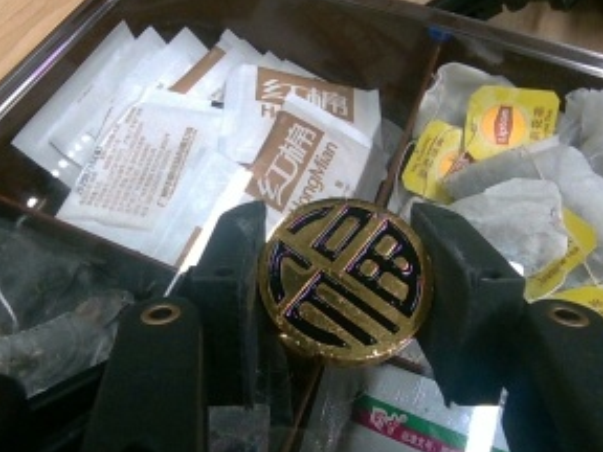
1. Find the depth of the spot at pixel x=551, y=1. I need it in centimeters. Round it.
Around 20 cm.
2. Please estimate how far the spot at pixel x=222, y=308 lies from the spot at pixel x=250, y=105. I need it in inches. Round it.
Around 5 in.
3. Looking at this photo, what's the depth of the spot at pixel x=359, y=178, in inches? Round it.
Around 7 in.
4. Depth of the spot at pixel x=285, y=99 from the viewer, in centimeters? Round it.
Around 18 cm.
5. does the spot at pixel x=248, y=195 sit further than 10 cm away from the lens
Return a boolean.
True
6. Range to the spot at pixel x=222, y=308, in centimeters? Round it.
Around 8 cm.
